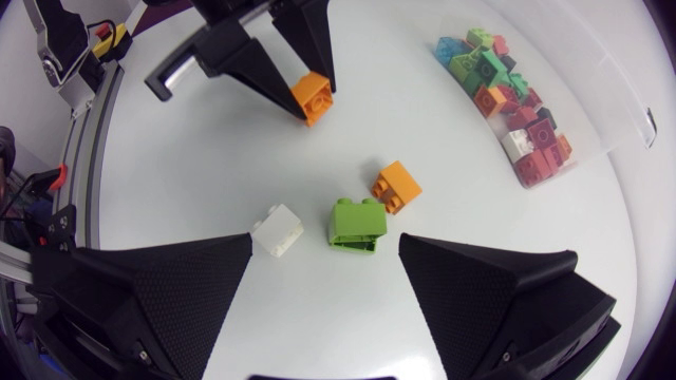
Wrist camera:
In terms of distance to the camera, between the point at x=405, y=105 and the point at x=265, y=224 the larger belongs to the point at x=405, y=105.
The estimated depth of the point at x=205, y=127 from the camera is 9.0 in.
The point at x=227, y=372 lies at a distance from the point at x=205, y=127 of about 9.4 in.
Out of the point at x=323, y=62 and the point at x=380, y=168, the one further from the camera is the point at x=380, y=168.
